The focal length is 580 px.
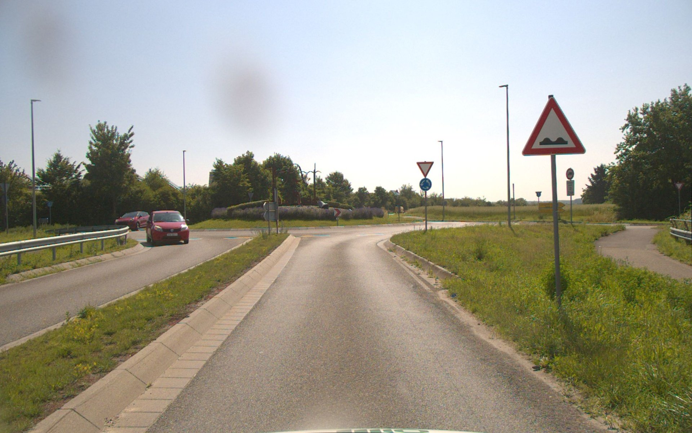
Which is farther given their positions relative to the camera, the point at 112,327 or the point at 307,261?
the point at 307,261

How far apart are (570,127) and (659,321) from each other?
303 cm

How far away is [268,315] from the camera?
23.8 ft

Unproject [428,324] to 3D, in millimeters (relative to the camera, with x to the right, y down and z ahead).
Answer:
(884, 1222, 6687)

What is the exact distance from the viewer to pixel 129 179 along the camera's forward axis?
212 feet

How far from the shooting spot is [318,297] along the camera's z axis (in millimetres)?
8641

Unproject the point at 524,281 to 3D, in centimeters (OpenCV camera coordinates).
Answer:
(247, 93, 832)

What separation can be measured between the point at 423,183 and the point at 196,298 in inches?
859

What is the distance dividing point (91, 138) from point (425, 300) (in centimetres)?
6208

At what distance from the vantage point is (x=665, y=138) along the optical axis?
5945cm

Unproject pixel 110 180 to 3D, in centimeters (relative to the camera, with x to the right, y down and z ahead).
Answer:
(-2553, -322, 6159)

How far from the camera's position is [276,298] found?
8.69m

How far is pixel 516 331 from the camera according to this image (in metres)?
6.35

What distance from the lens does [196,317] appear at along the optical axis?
6.60 m

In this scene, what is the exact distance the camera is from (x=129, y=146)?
6358cm

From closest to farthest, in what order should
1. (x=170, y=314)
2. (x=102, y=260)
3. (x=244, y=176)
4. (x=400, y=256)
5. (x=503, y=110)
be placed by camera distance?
(x=170, y=314)
(x=503, y=110)
(x=400, y=256)
(x=102, y=260)
(x=244, y=176)

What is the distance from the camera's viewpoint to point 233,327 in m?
6.48

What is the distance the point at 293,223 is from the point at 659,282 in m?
33.4

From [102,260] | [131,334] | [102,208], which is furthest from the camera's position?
[102,208]

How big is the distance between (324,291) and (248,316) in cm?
243

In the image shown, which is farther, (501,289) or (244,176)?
(244,176)

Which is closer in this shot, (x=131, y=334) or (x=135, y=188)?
(x=131, y=334)

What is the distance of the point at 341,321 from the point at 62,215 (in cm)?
6197
